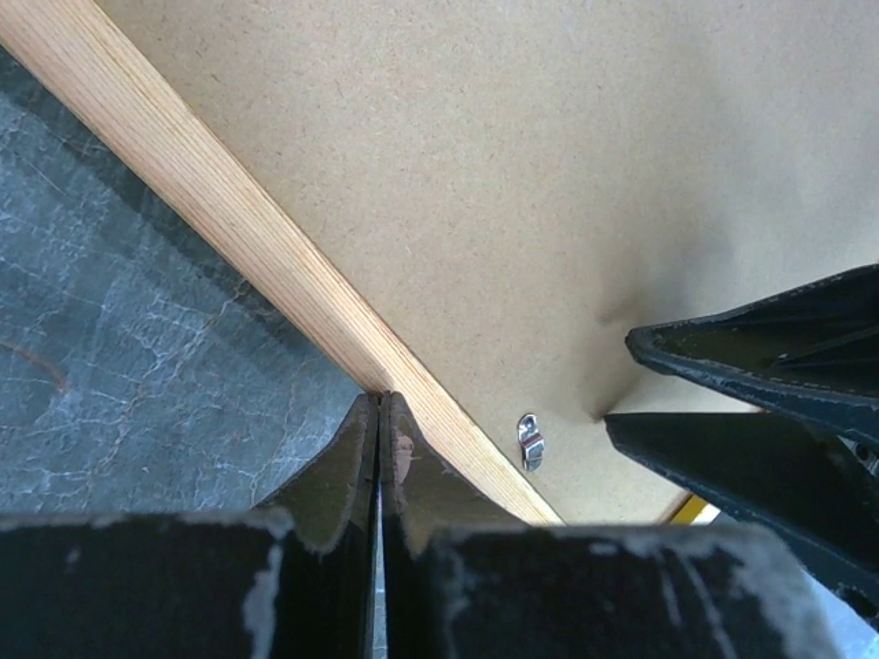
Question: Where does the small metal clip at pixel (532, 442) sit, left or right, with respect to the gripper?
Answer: Right.

